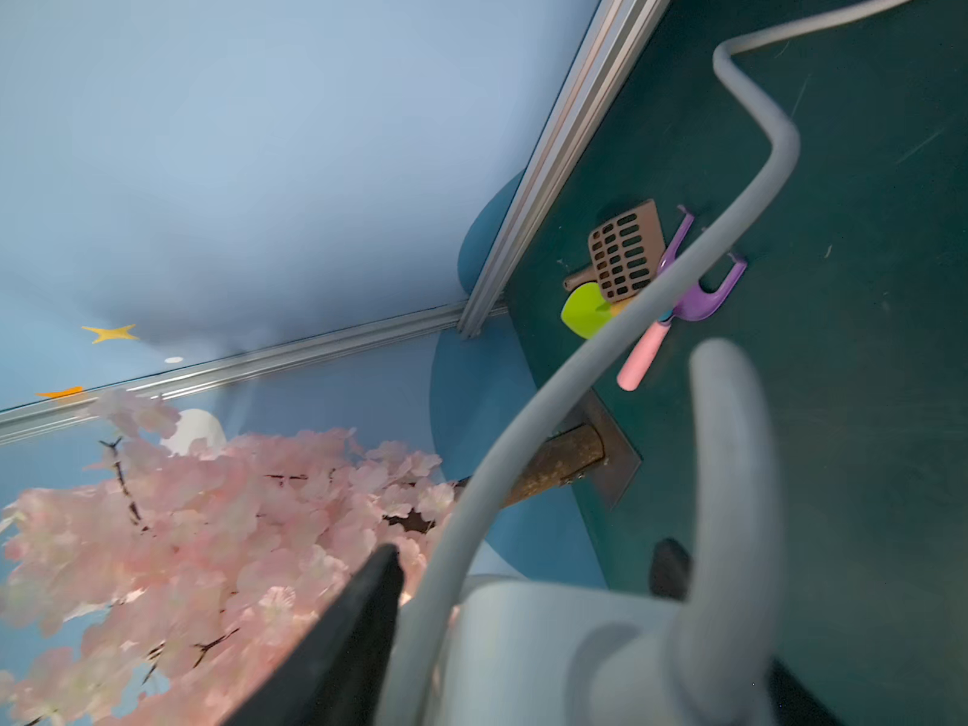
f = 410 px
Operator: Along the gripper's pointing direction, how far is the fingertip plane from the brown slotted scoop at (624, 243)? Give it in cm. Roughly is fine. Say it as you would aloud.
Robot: Thirty-six centimetres.
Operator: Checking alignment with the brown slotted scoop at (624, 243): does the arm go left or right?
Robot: Right.
